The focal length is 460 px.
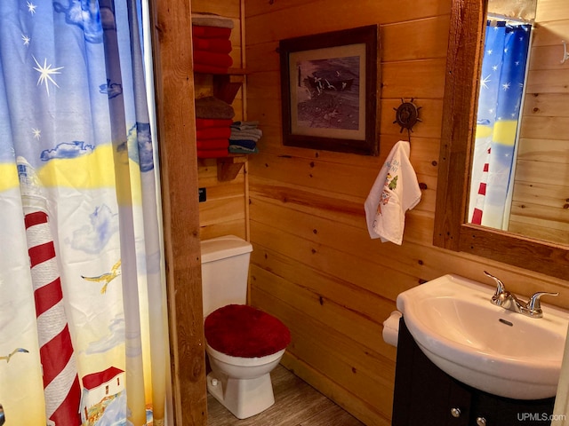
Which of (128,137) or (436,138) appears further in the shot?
(436,138)

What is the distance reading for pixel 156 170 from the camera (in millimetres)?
1543

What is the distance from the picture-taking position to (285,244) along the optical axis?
8.50 feet

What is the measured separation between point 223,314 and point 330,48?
1.41m

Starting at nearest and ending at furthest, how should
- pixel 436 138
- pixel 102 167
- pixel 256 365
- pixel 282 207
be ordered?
pixel 102 167 → pixel 436 138 → pixel 256 365 → pixel 282 207

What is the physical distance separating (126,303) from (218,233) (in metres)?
1.18

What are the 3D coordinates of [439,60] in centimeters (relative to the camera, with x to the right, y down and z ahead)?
(57, -56, 168)

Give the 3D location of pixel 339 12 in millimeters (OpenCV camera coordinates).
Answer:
(243, -892, 2033)

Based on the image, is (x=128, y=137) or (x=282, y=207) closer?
(x=128, y=137)

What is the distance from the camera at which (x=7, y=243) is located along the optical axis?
4.17 feet

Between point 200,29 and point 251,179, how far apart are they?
0.90 m

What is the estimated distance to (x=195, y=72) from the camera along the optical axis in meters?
2.34

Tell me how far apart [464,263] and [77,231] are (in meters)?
1.36

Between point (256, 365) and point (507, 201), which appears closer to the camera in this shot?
point (507, 201)

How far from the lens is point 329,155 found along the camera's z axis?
2.21m

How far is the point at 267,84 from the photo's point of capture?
2.53 metres

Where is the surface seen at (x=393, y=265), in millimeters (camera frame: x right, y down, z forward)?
(475, 231, 1993)

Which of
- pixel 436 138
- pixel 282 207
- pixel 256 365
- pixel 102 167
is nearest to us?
pixel 102 167

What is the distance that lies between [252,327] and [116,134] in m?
1.23

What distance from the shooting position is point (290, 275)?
8.54ft

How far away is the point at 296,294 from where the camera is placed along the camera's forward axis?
258cm

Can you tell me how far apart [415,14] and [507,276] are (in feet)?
3.37

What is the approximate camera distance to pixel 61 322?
4.61 ft
